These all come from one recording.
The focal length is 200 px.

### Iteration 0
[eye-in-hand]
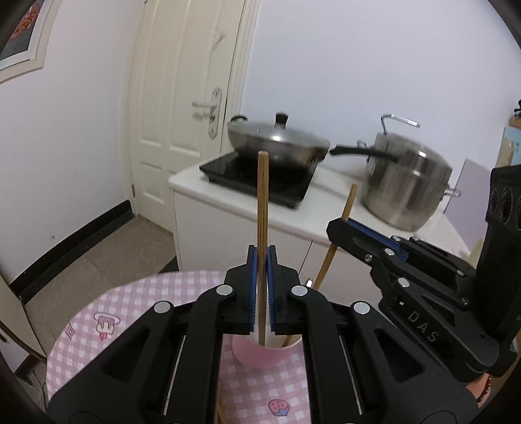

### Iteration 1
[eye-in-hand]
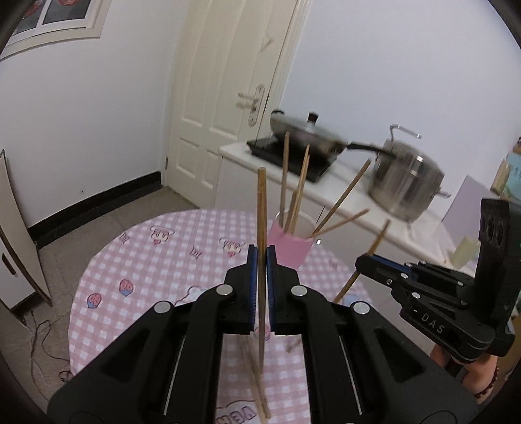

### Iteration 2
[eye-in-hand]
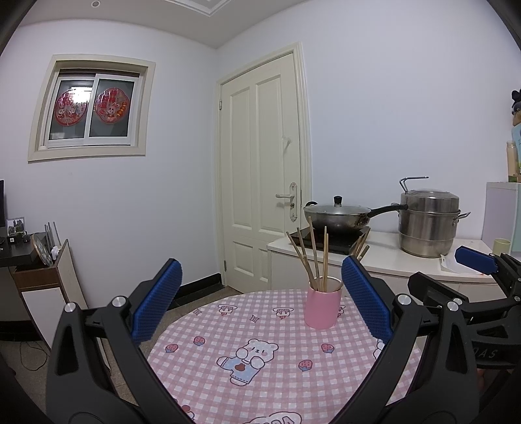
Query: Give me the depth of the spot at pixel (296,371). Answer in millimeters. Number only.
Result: 270
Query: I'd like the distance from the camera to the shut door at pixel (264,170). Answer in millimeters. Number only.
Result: 1466
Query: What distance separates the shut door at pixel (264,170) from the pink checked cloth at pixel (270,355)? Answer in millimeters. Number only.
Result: 1270
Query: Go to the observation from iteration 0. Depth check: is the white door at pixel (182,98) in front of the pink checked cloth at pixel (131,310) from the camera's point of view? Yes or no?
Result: no
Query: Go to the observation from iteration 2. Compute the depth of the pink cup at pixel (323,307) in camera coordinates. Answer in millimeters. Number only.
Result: 382
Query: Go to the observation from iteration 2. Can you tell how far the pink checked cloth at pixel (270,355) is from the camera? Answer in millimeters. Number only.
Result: 314
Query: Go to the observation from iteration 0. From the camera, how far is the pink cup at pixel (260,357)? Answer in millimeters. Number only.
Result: 175
